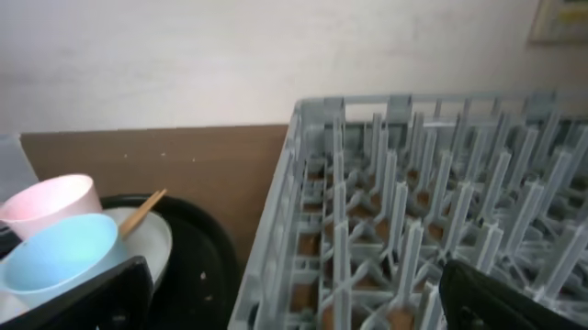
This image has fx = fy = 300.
<question>Operator question: is the light-blue cup at (72, 251) on the right of the gripper?</question>
<answer>no</answer>
<question>What's the remaining forward stroke to the light-blue cup at (72, 251)?</question>
<answer>12.9 centimetres</answer>
<question>How far forward of the tool tip is the small pink cup at (76, 203), along the tool axis?</question>
<answer>17.1 centimetres</answer>
<question>For the small pink cup at (76, 203), what's the left/right correction for the gripper?</question>
<answer>left by 20.9 centimetres</answer>
